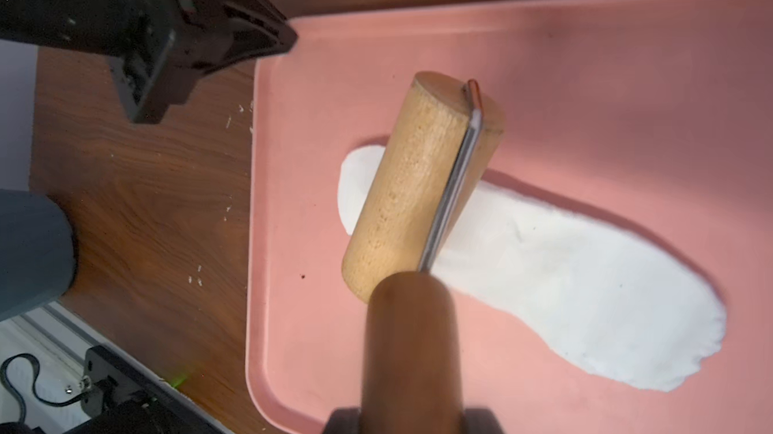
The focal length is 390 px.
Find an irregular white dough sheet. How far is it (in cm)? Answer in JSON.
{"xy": [616, 305], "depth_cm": 20.3}
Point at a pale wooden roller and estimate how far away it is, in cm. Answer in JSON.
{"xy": [432, 123], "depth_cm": 12.7}
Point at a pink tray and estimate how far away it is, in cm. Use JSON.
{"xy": [724, 113], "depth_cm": 18.5}
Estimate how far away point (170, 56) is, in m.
0.181
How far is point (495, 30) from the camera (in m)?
0.225
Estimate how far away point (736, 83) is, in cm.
18.3
